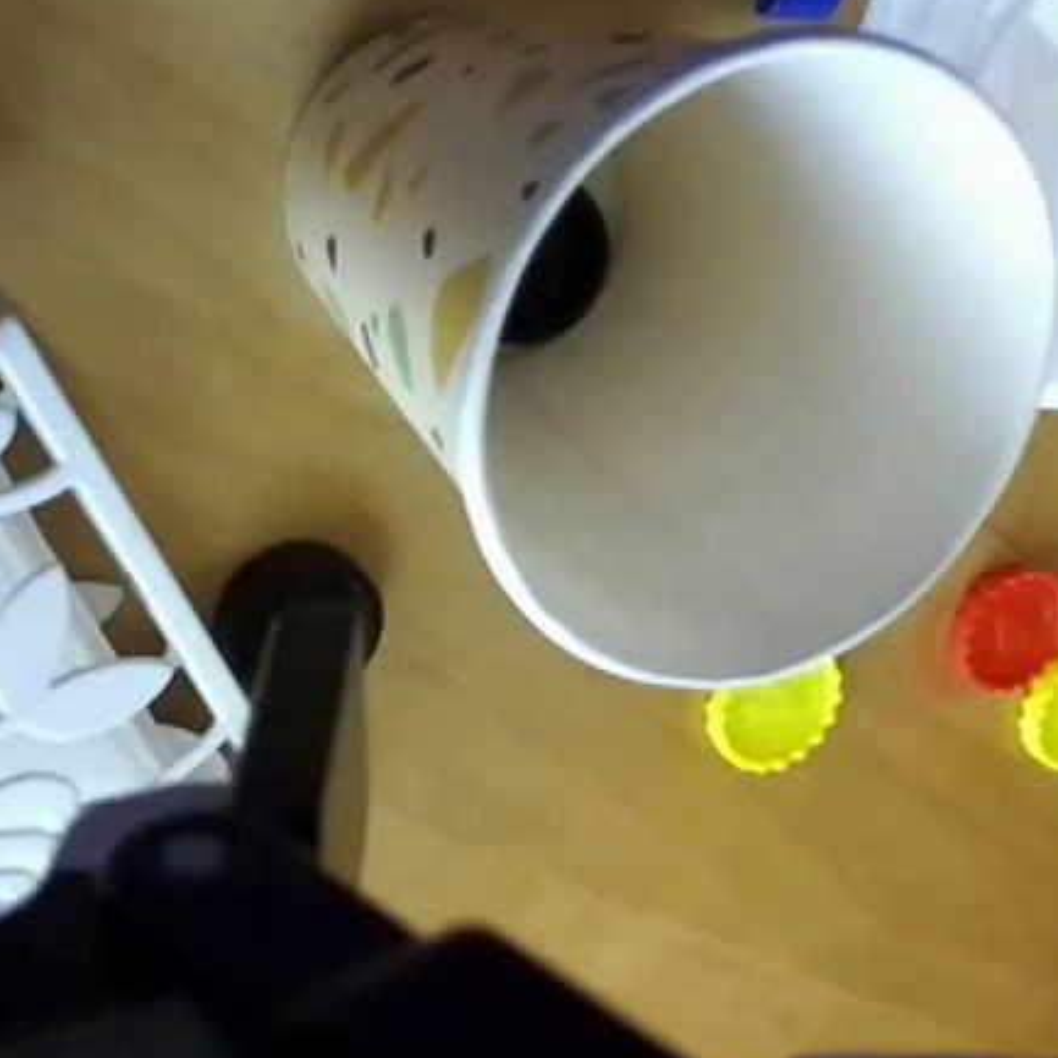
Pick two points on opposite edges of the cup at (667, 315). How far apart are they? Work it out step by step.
Actual size ≈ 8.4 cm
Opposite edges: (657, 682), (675, 42)
Size in pixels = √((675 − 657)² + (682 − 42)²) = 640 px
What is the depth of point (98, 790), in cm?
30.6
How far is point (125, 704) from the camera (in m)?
0.301
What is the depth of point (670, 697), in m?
0.395
